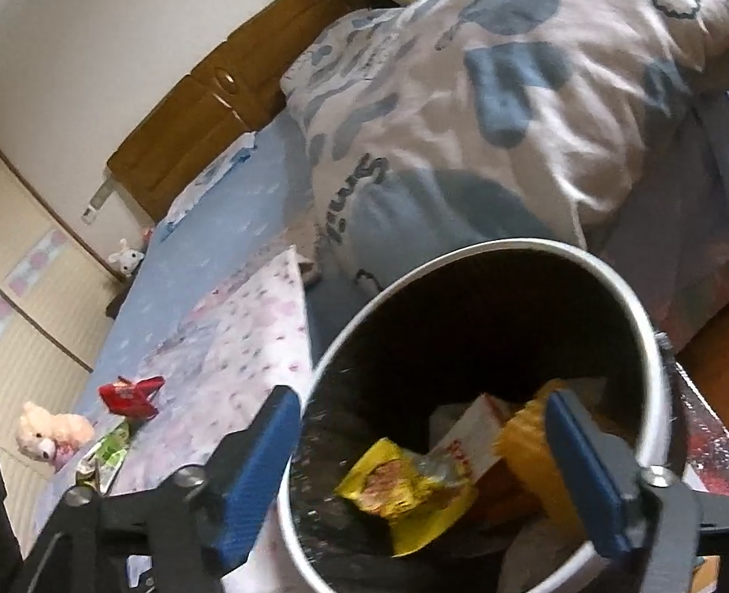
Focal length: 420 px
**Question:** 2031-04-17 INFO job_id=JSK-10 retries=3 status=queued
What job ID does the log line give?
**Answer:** JSK-10

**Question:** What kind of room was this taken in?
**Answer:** It was taken in a bedroom.

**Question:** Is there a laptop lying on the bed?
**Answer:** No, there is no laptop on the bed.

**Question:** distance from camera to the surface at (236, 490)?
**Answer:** 7.8 cm

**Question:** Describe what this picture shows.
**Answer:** A gripper with blue pads is held over an open trash can containing crumpled wrappers, beside a bed with a patterned quilt, some soft toys and a couple of snack packets.

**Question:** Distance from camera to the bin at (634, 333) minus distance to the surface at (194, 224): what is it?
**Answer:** -144.0 cm

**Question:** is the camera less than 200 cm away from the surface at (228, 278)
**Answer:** yes

